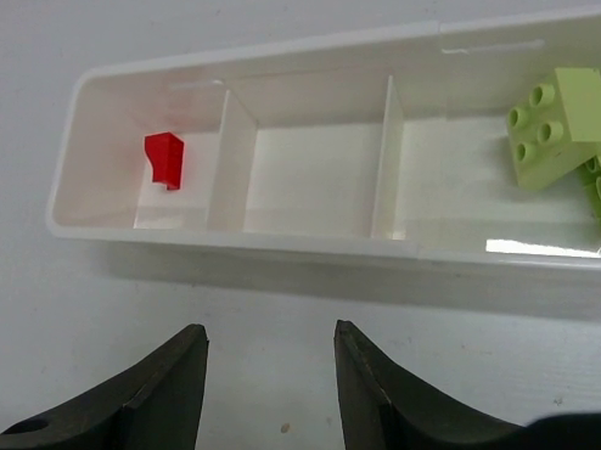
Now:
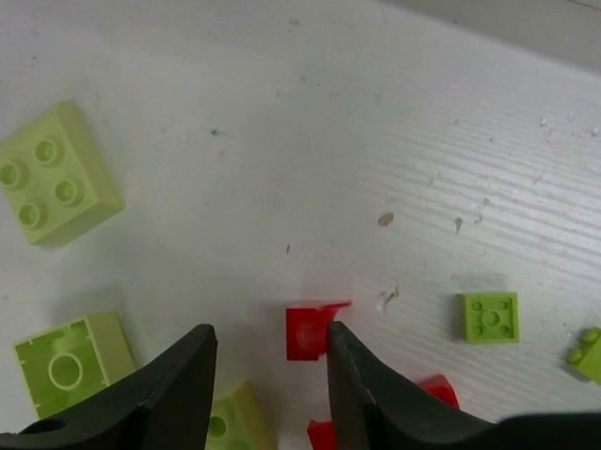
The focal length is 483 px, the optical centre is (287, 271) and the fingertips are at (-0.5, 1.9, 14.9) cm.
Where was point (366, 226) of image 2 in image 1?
[274, 434]
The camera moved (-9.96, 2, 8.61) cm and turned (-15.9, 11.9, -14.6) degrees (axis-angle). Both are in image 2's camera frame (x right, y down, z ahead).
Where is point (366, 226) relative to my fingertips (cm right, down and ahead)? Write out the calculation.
In image 1: (274, 434)
Lens distortion: small
With the camera's turn undone = (274, 434) rotated by (15.9, -11.9, 14.6) degrees = (152, 277)
Disparity in x = 152 - 366 = -214 px
Pixels from centre = 152 - 287 = -135 px
Depth = (focal length · move right - pixels from centre · move ahead) / disparity = (483 · (-9.96) - (-135) · 8.61) / (-214) = (-4810.68 - (-1162.35)) / (-214) = -3648.33 / (-214) = 17.0 cm
Right of the camera = (x - centre x) · depth / focal length = (366 - 287) · 17.0 / 483 = 2.8 cm
Down from the camera = (y - centre y) · depth / focal length = (226 - 271) · 17.0 / 483 = -1.6 cm
Offset = (right, down, depth) - fingertips = (2.8, -1.6, 17.0) - (-0.5, 1.9, 14.9) = (3.3, -3.5, 2.1) cm
Would closing now pinch that exact spot? no
